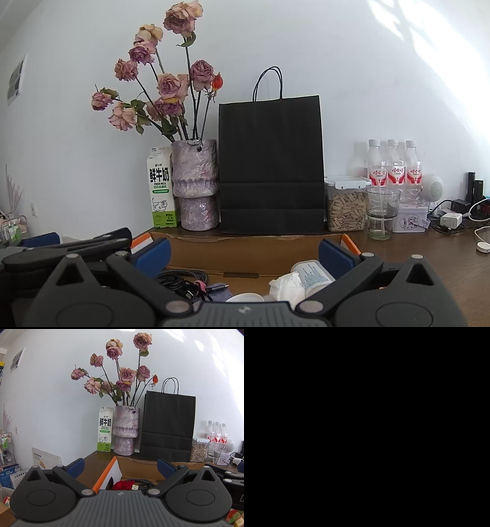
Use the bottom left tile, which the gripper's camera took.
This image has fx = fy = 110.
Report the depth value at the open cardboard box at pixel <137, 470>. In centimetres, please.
The depth is 32.6 centimetres.

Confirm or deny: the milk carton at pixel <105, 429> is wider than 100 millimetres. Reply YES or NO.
NO.

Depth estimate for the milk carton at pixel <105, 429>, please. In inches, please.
22.6 inches from the camera.

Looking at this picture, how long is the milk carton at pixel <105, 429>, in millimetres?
I'd put the milk carton at pixel <105, 429> at 231 millimetres.

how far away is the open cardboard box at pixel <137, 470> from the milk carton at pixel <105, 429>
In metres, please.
About 0.305 metres, straight-line.

